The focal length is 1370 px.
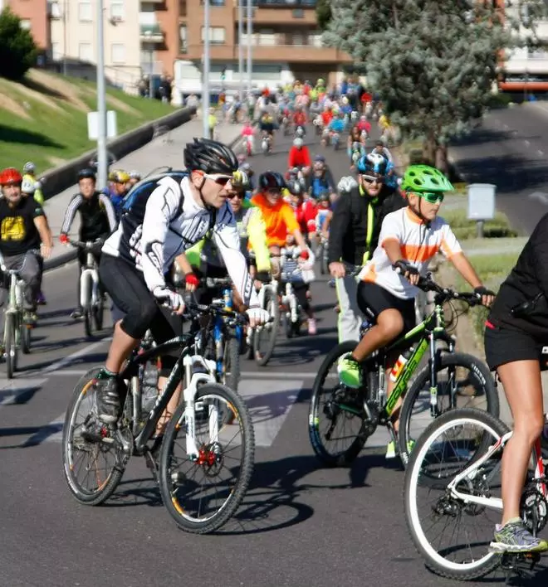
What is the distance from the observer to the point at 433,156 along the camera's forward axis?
38.2m

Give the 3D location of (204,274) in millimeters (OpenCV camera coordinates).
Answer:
(-554, -149, 10914)

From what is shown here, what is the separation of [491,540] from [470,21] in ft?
108

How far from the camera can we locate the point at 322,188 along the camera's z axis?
1080 inches

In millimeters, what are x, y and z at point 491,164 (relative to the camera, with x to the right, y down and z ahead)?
(7694, -4575, 48375)

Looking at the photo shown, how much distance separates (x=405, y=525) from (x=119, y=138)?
155 feet

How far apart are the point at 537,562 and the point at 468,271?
215 centimetres

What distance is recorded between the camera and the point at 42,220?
13.1 meters

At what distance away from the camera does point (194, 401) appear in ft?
21.2

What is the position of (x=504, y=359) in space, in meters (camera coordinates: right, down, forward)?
(0.91, 0.26, 5.42)

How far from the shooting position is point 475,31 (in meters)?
36.4

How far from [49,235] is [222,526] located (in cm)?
687

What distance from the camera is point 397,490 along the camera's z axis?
24.8 ft

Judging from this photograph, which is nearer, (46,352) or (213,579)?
(213,579)

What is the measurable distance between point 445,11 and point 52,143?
18.1 m

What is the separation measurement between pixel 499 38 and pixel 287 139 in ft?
87.5

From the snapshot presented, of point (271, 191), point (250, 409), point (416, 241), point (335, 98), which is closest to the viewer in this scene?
point (416, 241)

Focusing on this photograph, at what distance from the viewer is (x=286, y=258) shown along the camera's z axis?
1504 cm

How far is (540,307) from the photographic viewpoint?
533 centimetres

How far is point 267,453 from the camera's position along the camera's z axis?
8742 mm

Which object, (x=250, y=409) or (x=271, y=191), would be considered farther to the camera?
(x=271, y=191)

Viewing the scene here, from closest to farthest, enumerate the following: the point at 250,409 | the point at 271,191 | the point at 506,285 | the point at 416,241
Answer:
1. the point at 506,285
2. the point at 416,241
3. the point at 250,409
4. the point at 271,191

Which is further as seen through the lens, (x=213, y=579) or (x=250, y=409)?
(x=250, y=409)
